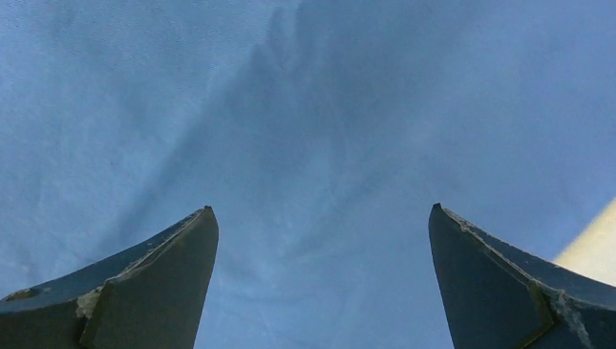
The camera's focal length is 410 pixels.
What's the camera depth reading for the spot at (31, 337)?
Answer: 58mm
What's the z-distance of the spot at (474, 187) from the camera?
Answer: 249mm
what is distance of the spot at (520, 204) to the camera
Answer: 268mm
